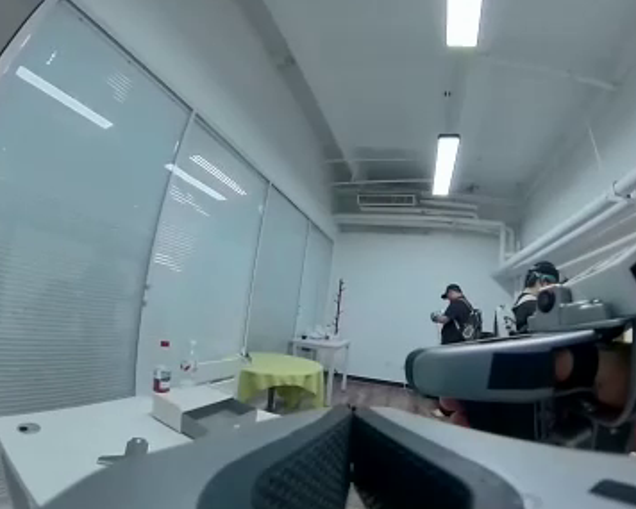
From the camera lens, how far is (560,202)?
2.412m

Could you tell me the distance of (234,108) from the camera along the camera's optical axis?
2.130 m

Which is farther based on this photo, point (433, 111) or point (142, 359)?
point (433, 111)

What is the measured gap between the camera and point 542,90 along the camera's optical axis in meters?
1.836

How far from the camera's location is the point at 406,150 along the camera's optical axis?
3428mm

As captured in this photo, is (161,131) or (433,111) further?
(433,111)

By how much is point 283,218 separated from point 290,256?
46.5 cm

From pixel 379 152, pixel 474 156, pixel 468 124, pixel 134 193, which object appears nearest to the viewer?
pixel 134 193

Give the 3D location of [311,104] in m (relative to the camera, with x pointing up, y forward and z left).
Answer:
(1.812, 3.065, 0.102)

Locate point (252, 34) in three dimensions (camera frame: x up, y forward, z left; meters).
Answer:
(2.049, 2.153, 0.646)

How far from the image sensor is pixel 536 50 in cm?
149.2

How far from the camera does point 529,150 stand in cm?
264.6

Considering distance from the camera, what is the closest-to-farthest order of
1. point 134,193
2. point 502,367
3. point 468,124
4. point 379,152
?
point 502,367 → point 134,193 → point 468,124 → point 379,152

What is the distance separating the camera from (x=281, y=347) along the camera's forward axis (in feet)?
10.092

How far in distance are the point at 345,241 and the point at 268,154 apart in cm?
237.8

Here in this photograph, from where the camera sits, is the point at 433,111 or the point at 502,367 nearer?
the point at 502,367

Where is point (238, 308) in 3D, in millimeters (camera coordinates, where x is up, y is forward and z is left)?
(-469, 2342, 711)

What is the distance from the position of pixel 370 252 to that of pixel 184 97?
138.83 inches

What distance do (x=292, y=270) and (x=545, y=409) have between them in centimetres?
319.2

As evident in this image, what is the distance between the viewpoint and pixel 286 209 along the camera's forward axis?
3.075 m

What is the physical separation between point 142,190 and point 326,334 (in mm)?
2760

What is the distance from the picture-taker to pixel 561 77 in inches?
63.81

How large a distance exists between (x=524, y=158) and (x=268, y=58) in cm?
322.2
